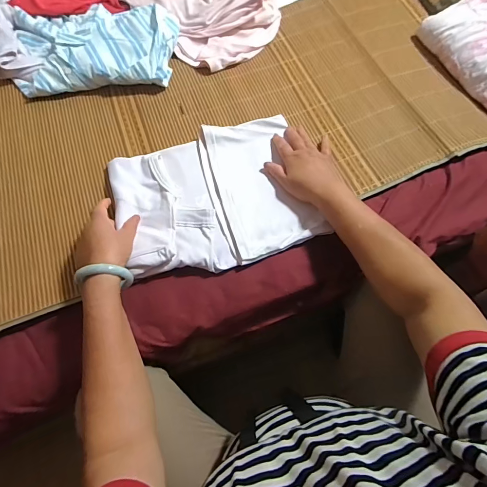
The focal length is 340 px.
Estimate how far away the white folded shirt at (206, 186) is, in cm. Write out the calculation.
Endpoints: (133, 276), (316, 210)
Actual size ≈ 32.7 cm
Apparent size = sqrt((316 - 133)^2 + (276 - 210)^2) = 195 px
Distance = focal length * actual size / apparent size = 340 * 32.7 / 195 = 57.0 cm
